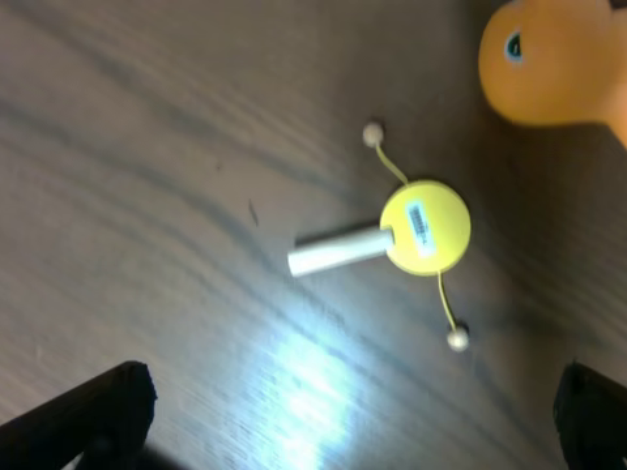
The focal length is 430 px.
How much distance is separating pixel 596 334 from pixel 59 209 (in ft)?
1.069

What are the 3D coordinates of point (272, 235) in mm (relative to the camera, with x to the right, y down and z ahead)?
(-24, 0, 251)

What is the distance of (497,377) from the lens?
0.233 meters

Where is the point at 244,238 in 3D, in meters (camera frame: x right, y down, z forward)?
(-0.040, 0.002, 0.254)

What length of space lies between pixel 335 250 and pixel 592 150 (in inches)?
5.96

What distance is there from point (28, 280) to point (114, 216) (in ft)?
0.234

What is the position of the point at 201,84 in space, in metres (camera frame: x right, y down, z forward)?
(-0.065, -0.089, 0.255)

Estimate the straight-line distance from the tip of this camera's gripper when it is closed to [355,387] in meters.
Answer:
0.162

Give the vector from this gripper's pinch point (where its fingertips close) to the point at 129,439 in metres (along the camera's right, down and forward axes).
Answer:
(-0.046, 0.010, -0.002)

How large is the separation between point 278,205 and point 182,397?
0.132 metres

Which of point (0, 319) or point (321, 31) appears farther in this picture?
point (0, 319)

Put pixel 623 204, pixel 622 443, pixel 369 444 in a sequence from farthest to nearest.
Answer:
pixel 369 444 → pixel 623 204 → pixel 622 443

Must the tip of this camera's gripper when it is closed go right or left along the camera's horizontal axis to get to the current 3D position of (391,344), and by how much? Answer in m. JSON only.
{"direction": "right", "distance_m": 0.038}

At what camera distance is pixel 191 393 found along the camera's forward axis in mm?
264

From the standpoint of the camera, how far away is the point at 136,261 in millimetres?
266

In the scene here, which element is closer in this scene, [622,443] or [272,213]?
[622,443]

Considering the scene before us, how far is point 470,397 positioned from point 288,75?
213 millimetres

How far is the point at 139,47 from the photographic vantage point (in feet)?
0.855

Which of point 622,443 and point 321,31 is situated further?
point 321,31

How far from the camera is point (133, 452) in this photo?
0.095 metres

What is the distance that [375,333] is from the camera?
243 mm

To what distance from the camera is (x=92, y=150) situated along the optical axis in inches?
10.55

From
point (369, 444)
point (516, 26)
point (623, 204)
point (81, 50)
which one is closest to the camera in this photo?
point (516, 26)

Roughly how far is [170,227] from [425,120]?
0.531 ft

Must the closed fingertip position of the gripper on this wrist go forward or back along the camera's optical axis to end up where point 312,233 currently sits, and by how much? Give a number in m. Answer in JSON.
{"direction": "forward", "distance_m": 0.152}

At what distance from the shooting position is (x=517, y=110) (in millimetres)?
187

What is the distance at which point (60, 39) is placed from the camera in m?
0.269
